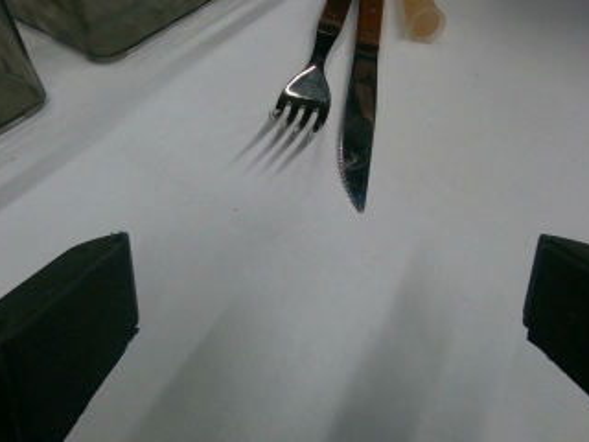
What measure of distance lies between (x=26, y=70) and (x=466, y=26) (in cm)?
24.3

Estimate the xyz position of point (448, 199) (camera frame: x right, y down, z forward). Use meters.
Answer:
(0.063, -0.009, 0.163)

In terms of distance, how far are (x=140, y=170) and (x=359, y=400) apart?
112 mm

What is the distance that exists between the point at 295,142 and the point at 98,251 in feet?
0.354

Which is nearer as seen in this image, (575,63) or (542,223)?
(542,223)

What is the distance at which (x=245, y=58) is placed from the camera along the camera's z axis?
0.203 meters

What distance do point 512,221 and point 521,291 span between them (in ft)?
0.104

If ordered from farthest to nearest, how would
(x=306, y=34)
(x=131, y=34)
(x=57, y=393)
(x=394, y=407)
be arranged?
(x=306, y=34) → (x=131, y=34) → (x=394, y=407) → (x=57, y=393)

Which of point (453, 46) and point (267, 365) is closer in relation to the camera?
point (267, 365)

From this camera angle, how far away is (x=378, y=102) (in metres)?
0.195

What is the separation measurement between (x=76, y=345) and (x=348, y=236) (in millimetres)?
98

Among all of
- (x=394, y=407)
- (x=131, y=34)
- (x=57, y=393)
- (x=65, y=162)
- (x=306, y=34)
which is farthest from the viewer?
(x=306, y=34)

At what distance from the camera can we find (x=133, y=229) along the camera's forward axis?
0.452 feet

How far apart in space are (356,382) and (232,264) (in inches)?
2.11

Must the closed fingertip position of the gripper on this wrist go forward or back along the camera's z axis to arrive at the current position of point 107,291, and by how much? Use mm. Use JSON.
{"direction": "back", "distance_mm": 34}

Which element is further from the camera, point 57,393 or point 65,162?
point 65,162

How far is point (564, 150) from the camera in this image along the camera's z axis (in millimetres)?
191

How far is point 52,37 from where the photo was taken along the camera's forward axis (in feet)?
0.635

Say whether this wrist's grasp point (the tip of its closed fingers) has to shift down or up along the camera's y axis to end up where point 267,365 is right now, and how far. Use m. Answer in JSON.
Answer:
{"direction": "down", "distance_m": 0.036}

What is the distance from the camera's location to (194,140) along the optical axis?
16.5cm

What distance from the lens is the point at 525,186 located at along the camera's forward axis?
0.173 meters

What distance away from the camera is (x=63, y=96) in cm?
17.1

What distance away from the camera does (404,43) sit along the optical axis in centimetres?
22.9

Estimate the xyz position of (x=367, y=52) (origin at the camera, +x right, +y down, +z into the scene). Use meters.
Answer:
(0.038, -0.088, 0.209)

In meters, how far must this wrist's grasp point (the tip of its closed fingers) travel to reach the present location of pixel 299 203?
0.043

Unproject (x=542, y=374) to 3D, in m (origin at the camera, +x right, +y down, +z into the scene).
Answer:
(0.078, 0.048, 0.125)

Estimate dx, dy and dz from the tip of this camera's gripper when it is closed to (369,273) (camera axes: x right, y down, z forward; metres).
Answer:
(0.016, 0.012, 0.026)
